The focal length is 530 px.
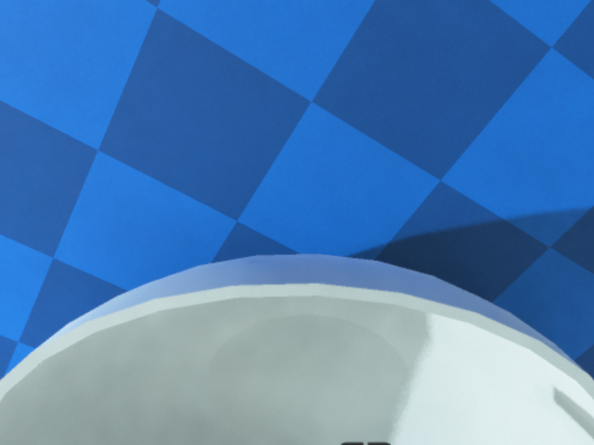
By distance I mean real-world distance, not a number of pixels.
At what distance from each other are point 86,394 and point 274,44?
123 millimetres

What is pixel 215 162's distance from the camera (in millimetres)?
155

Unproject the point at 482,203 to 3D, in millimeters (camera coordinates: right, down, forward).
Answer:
(56, -6, 158)

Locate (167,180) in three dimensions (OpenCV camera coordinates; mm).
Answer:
(-38, -12, 159)

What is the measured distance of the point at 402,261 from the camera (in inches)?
6.69

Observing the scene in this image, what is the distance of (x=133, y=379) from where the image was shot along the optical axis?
0.604ft

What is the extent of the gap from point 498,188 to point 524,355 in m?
0.05

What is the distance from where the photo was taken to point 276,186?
15.8cm

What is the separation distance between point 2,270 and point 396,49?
0.468 ft

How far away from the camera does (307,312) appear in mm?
177

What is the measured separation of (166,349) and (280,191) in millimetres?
70

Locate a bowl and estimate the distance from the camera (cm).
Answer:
(286,404), 20.2 cm

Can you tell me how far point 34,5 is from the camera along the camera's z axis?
135mm

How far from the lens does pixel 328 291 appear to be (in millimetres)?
103

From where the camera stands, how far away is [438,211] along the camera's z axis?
0.16 meters
